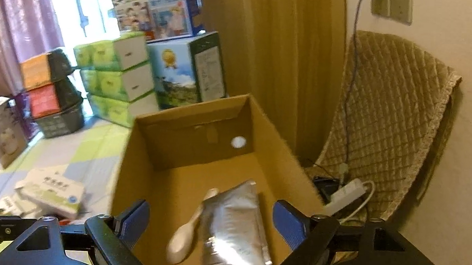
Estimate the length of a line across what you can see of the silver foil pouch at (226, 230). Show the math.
True size ≈ 8.5 cm
Edge pixels: (200, 232), (264, 229)
Size in the image = √((264 - 200)² + (232 - 229)²) = 64 px
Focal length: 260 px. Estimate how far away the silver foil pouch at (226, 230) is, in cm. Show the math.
Depth = focal length × true size / size in the image = 260 × 8.5 / 64 = 34.5 cm
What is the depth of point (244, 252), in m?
0.287
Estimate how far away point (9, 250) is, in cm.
5.5
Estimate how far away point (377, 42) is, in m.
0.559
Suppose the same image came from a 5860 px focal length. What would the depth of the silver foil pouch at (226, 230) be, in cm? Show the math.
Depth = focal length × true size / size in the image = 5860 × 8.5 / 64 = 778.3 cm
